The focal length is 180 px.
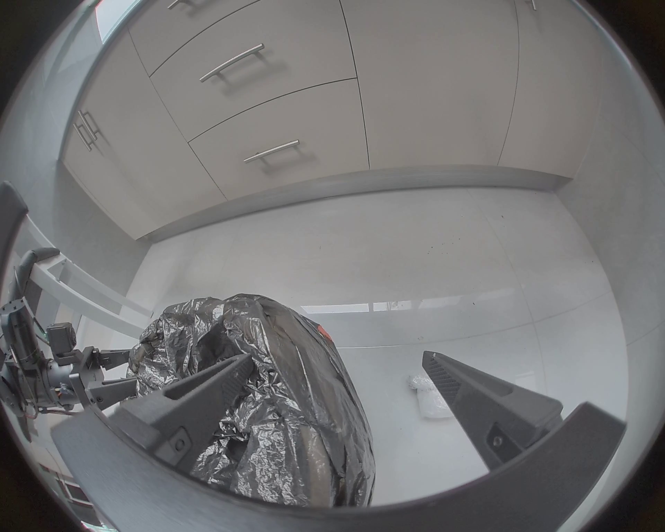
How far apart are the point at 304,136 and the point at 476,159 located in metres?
0.454

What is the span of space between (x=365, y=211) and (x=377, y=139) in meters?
0.203

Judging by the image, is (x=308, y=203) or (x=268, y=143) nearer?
(x=268, y=143)

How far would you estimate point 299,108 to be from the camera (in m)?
0.307

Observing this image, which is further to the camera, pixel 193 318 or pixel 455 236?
pixel 455 236

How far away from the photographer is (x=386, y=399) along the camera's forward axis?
0.260m

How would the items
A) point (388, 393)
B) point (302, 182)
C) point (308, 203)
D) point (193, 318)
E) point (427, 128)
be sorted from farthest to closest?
point (308, 203), point (302, 182), point (427, 128), point (388, 393), point (193, 318)

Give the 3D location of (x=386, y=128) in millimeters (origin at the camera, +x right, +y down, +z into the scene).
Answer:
(122, -311, 336)

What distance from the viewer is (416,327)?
313mm

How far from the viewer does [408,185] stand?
1.689 ft

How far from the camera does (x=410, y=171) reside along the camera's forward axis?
1.492 ft

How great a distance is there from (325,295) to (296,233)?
0.735ft

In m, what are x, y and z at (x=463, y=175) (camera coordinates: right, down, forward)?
(0.407, -0.281, 0.444)

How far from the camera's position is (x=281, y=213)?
1.971 feet

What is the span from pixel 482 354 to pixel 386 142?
1.623 feet

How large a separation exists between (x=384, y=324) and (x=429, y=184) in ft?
1.506

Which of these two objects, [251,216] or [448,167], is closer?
[448,167]

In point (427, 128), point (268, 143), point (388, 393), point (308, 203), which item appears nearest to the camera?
point (388, 393)

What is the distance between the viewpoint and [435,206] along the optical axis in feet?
1.525

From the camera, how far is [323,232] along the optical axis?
0.500 m

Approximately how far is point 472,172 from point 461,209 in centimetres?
13.7

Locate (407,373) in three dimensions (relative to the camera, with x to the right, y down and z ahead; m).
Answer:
(0.132, 0.191, 0.275)

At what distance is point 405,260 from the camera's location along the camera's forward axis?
39.4 cm
